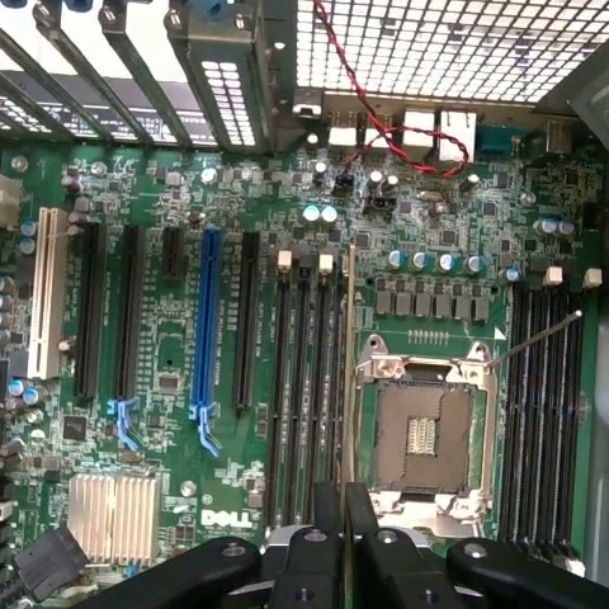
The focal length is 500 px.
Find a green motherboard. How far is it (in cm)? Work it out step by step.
Position in the image: (244, 294)
Edges: (9, 363), (593, 367)
Size in the image = √((593 − 9)² + (367 − 363)²) = 584 px
Physical size ≈ 30.9 cm
Distance = focal length × physical size ÷ size in the image = 500 × 30.9 ÷ 584 = 26.5 cm
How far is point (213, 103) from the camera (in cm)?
20.5
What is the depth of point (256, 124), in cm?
22.6
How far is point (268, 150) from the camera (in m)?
0.26
